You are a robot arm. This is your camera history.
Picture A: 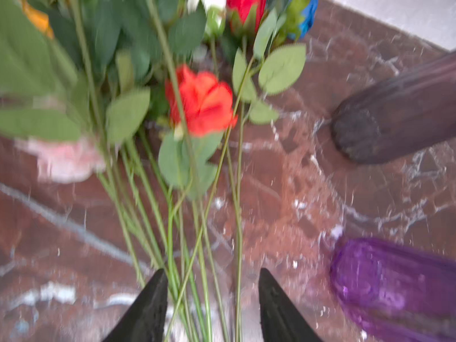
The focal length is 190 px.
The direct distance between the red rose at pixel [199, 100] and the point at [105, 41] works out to 8.3 centimeters.
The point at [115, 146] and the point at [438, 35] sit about 61.9 centimeters from each other.
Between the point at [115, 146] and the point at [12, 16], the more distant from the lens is the point at [115, 146].
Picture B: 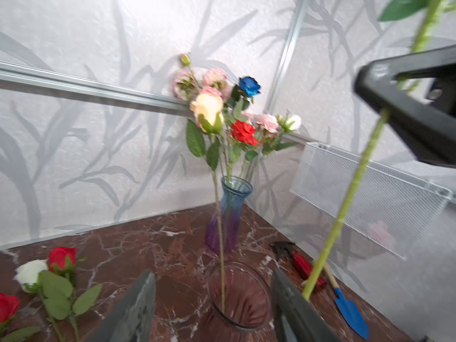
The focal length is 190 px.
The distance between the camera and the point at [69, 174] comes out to 48.3 centimeters.
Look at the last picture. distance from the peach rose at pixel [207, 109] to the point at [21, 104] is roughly 42.7 centimeters
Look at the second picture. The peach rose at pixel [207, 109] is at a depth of 27.9 centimeters.
